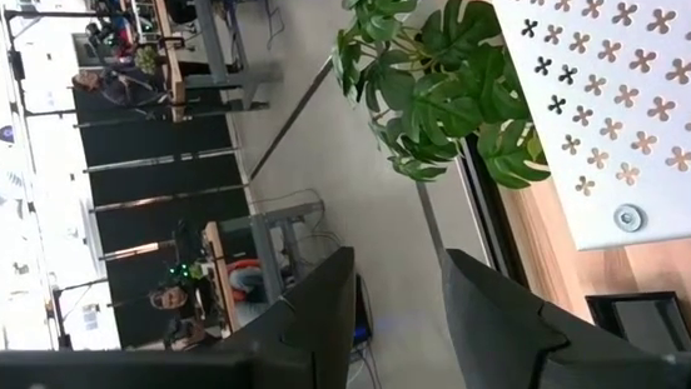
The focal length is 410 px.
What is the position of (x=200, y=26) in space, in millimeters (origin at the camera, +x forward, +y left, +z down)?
(3102, 1082, -1260)

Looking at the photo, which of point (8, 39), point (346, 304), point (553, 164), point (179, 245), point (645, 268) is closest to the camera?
point (346, 304)

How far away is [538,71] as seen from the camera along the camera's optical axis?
0.152 metres

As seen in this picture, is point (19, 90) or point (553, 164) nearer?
point (553, 164)

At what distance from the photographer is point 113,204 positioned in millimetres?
3748

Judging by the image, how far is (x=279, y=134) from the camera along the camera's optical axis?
3.560 m

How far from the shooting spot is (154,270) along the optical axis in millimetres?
3737

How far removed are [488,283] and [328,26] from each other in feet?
8.419

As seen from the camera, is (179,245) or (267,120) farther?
(267,120)

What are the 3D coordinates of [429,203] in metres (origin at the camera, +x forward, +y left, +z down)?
(1.891, -0.399, 0.041)

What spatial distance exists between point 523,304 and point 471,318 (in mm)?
14

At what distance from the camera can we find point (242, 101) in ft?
11.472

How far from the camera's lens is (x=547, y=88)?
150 mm

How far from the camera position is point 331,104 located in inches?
103.09

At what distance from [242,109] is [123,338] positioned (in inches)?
88.85

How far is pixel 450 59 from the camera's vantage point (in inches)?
10.73

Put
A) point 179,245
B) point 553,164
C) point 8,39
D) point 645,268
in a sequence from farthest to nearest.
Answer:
point 8,39 > point 179,245 > point 645,268 > point 553,164

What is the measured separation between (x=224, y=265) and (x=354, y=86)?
2.525 meters

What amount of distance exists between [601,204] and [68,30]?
177.93 inches

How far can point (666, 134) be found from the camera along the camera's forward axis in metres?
0.116

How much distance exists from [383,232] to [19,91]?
3.278m

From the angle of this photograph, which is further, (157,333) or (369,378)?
(157,333)

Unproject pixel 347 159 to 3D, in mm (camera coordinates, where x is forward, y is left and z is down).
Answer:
(2563, -15, -221)
